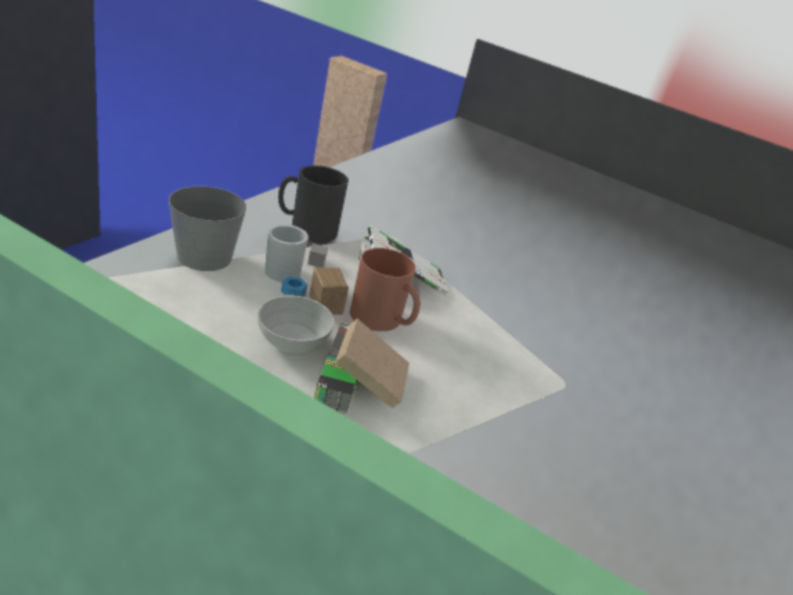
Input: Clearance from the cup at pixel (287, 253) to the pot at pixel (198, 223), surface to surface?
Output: 3.8 cm
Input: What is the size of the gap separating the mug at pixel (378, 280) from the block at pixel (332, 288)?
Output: 1.0 cm
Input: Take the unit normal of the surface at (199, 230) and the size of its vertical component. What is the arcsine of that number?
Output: 9°
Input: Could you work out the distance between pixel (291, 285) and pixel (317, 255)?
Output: 8.2 cm
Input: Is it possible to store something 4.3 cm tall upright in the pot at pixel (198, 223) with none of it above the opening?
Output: yes
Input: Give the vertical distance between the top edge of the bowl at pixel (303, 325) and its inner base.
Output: 3.3 cm
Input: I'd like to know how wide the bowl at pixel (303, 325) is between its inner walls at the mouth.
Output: 9.3 cm
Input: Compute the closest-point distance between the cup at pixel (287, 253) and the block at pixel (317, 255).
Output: 2.1 cm
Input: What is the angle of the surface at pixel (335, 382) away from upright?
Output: 89°
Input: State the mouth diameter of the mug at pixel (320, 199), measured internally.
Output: 7.3 cm
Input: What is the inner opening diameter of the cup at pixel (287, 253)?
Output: 4.9 cm
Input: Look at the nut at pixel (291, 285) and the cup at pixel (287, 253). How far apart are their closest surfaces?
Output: 0.9 cm
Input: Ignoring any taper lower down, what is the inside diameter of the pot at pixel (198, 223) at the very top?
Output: 10.3 cm
